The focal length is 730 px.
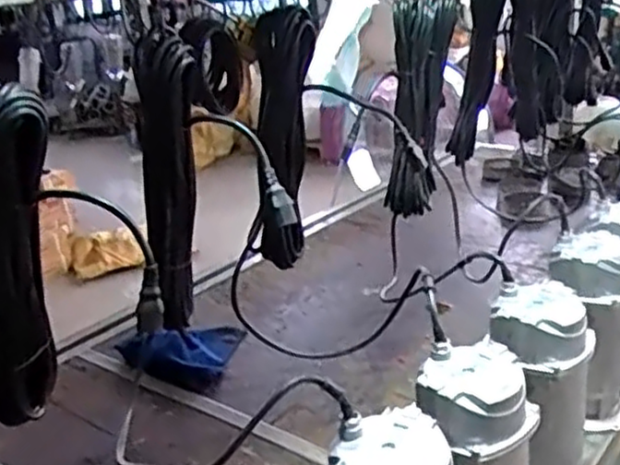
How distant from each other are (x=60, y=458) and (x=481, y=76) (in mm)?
1041

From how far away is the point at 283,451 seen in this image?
1154 mm

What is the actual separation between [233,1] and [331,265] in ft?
3.561

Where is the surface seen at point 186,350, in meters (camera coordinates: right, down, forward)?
(-0.252, 0.241, 1.497)

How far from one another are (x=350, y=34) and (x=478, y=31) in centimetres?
39.0

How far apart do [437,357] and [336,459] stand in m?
0.205

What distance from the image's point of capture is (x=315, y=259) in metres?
1.948

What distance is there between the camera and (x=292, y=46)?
921 mm

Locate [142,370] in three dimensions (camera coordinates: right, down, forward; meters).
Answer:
(-0.350, 0.288, 1.528)

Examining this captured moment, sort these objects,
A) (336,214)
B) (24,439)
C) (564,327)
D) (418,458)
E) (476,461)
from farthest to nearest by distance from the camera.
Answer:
1. (336,214)
2. (24,439)
3. (564,327)
4. (476,461)
5. (418,458)

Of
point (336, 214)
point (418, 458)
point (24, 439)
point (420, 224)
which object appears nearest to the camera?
point (418, 458)

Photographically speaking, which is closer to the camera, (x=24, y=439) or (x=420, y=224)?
(x=24, y=439)

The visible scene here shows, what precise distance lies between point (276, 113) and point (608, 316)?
0.574 meters

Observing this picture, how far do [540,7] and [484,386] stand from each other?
105.9 centimetres

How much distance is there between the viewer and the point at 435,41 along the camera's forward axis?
1231 mm

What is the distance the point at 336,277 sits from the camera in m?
1.878

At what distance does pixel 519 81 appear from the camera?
159.7cm

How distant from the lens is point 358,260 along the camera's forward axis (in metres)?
1.970

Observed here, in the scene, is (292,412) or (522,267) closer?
(292,412)

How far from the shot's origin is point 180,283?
2.915 ft

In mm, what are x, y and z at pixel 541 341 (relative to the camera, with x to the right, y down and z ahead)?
(293, 138, 917)

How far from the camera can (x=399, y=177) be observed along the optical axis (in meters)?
1.201
